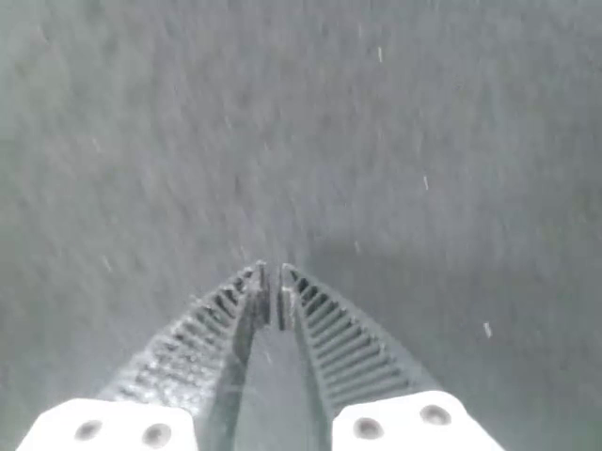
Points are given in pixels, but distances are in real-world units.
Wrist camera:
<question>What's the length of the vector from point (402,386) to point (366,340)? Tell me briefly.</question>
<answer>Straight-line distance, point (402,386) to point (366,340): 13 mm.</answer>
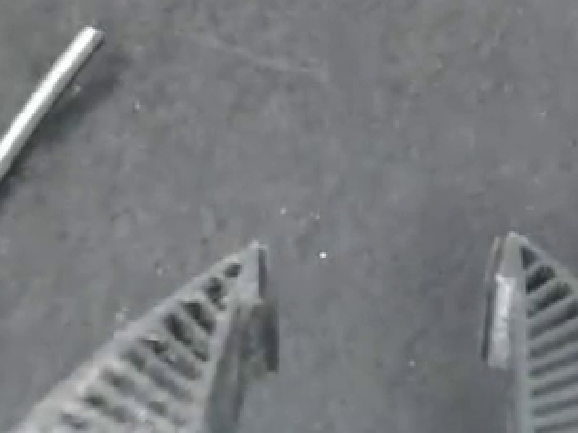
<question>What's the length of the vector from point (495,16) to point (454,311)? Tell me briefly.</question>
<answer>Straight-line distance, point (495,16) to point (454,311): 64 mm.</answer>
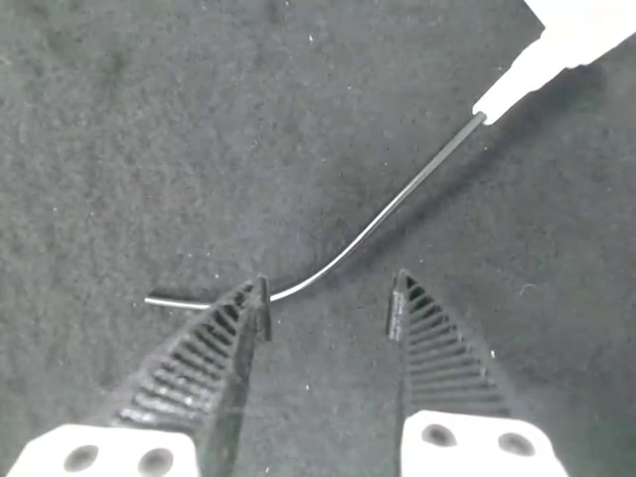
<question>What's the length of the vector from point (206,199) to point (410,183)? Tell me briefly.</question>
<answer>Straight-line distance, point (206,199) to point (410,183): 69 mm.</answer>
